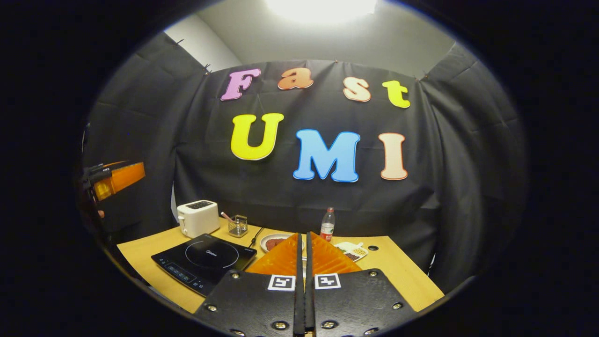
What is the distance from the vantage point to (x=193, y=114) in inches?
34.46

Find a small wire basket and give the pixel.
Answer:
(238, 225)

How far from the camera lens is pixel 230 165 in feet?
2.72

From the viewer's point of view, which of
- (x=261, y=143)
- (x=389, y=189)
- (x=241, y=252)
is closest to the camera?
(x=241, y=252)

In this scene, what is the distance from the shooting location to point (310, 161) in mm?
783

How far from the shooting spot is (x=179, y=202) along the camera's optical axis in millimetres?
814

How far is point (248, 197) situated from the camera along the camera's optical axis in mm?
810

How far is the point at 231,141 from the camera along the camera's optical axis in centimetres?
82.8

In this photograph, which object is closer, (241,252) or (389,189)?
(241,252)

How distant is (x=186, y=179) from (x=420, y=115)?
168.9 centimetres

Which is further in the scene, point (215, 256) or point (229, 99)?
point (229, 99)

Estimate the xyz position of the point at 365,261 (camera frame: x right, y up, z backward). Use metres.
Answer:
(0.269, -0.419, -0.475)

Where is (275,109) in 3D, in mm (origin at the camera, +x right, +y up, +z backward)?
(-148, 427, -821)

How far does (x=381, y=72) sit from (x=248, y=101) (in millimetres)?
1012

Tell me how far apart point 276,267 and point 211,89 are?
4.339 ft

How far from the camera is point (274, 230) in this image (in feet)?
2.56

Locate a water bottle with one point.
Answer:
(327,224)

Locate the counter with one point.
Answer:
[398, 276]

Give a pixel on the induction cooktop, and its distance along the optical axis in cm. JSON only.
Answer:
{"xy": [204, 257], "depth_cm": 34.0}

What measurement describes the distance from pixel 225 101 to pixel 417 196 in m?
1.43

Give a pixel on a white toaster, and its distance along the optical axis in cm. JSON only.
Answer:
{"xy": [198, 217], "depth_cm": 51.7}

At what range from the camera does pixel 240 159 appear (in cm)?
82.6
